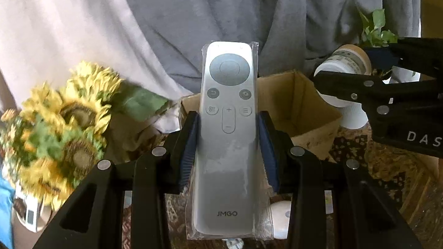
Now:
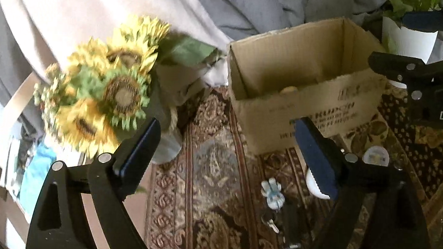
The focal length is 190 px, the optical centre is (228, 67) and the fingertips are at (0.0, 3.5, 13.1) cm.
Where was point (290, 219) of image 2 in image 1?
out of view
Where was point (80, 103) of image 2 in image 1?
[41, 162]
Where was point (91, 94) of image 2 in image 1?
[50, 154]
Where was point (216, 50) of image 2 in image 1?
[167, 102]
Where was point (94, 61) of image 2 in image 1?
[49, 117]
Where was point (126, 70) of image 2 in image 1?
[81, 131]
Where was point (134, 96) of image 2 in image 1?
[91, 159]
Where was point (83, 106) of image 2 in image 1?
[45, 169]
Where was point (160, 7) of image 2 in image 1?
[113, 56]
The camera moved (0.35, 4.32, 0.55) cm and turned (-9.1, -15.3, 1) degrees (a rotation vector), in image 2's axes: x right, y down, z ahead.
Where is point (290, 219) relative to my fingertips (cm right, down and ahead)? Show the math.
Match in image 1: out of view, so can't triangulate
Depth ≈ 19.1 cm
Right of the camera ≈ 8.7 cm
Down from the camera ≈ 21.2 cm
Offset = (right, down, depth) − fingertips = (8.7, 21.2, 19.1) − (0.0, 3.5, 13.1) = (8.7, 17.7, 6.0) cm
Would closing now pinch that exact spot? no
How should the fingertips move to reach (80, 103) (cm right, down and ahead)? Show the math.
Match in image 1: (41, 162)
Lens distortion: too large to triangulate
Depth ≈ 16.2 cm
Right of the camera ≈ -16.5 cm
Down from the camera ≈ 4.0 cm
Offset = (right, down, depth) − fingertips = (-16.5, 4.0, 16.2) − (0.0, 3.5, 13.1) = (-16.5, 0.5, 3.1) cm
Would closing now pinch that exact spot? no
